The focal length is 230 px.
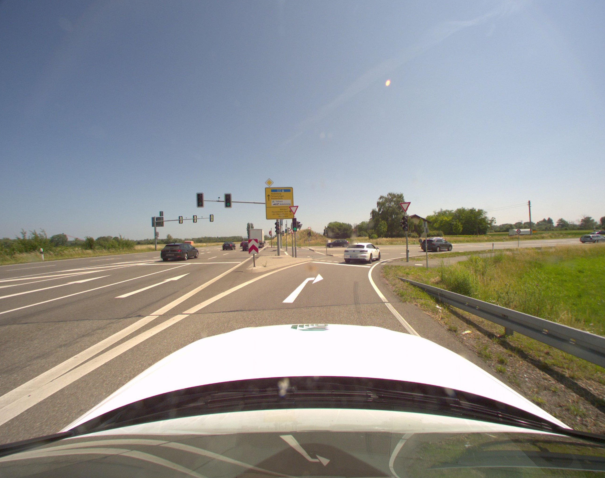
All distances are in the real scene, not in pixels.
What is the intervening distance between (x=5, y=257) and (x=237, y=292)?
2794cm

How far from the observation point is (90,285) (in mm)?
8355

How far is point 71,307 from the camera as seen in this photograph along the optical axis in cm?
548

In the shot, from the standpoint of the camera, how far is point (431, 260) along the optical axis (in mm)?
19824

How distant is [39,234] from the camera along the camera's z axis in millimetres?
23389

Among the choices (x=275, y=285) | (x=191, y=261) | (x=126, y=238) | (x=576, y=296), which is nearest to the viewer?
(x=275, y=285)

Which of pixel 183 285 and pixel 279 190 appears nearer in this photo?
pixel 183 285

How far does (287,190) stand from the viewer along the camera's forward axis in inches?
855

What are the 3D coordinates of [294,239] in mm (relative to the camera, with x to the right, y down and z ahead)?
(-2535, 192, 74521)

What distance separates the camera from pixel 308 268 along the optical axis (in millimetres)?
12488

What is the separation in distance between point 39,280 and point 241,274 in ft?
27.3

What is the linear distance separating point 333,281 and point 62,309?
737cm

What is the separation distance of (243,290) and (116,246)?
3803 cm

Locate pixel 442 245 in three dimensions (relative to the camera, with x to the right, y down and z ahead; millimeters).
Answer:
(17885, 818, 28627)

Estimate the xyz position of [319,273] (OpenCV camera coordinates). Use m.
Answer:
(0.85, 1.58, 10.72)

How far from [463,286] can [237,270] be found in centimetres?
973

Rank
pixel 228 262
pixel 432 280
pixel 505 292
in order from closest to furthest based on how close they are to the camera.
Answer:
1. pixel 505 292
2. pixel 432 280
3. pixel 228 262

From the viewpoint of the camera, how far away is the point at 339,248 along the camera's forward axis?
35.4 m

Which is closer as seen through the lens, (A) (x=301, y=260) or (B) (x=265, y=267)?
(B) (x=265, y=267)

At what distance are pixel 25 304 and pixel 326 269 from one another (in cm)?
1059

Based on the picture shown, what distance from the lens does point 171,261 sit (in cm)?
1874

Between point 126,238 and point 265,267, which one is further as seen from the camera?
point 126,238

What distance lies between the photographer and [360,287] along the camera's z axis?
7.32m
